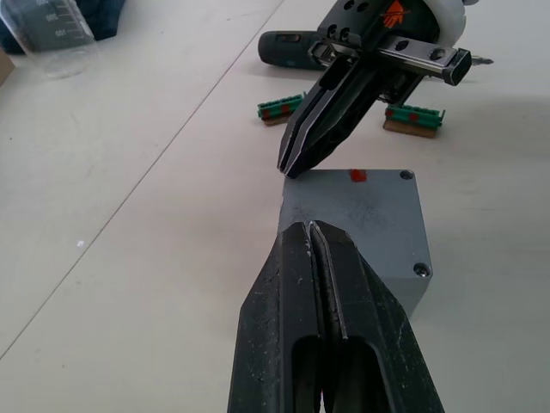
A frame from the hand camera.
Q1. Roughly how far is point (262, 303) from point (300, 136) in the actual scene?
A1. 131 mm

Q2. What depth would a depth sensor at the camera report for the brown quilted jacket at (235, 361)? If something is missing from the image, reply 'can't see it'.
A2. can't see it

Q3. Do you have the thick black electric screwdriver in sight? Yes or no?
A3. yes

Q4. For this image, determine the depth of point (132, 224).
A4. 259 mm

